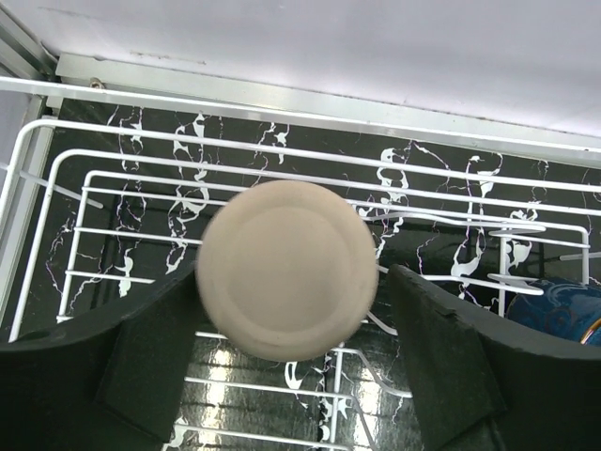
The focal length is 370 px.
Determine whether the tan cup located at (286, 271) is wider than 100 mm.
No.

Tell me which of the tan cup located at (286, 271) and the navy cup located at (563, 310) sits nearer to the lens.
tan cup

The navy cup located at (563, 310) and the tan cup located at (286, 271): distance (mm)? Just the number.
181

